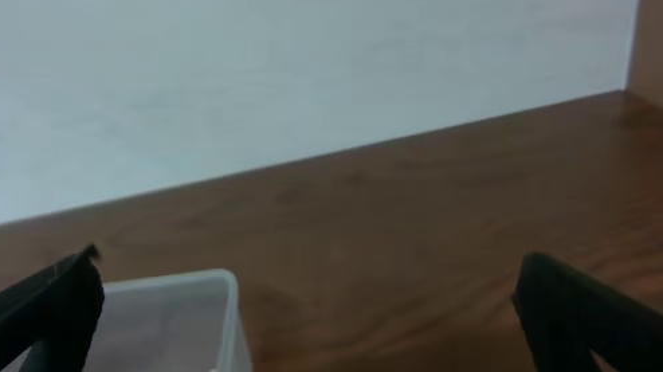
range to the container at 169,328: 37.0 cm
hand-cam up/down offset from the tool axis to the container at 169,328: Down 23.7 cm
the container at 169,328 lateral displacement from the gripper axis: Left 11.7 cm
